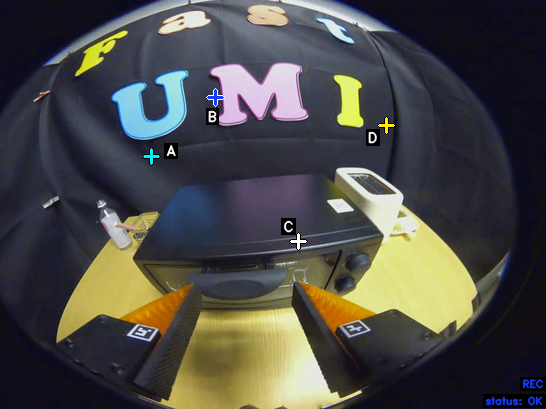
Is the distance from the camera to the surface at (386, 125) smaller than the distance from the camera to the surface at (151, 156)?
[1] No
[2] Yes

[1]

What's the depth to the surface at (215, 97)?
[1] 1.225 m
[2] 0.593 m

[2]

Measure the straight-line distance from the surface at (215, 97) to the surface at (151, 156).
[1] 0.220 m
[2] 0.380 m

[2]

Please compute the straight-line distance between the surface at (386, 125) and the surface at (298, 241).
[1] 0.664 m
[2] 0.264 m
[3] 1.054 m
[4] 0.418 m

[3]

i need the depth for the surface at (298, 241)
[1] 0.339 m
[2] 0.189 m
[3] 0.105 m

[2]

